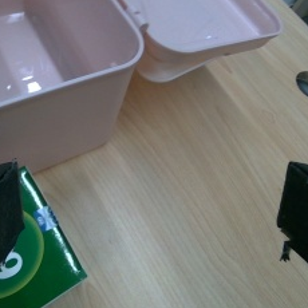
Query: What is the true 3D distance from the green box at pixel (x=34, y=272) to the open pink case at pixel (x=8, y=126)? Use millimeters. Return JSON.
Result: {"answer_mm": 91}
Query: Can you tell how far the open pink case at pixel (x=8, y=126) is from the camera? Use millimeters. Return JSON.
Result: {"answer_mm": 176}
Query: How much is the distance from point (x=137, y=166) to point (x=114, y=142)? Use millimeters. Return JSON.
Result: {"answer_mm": 35}
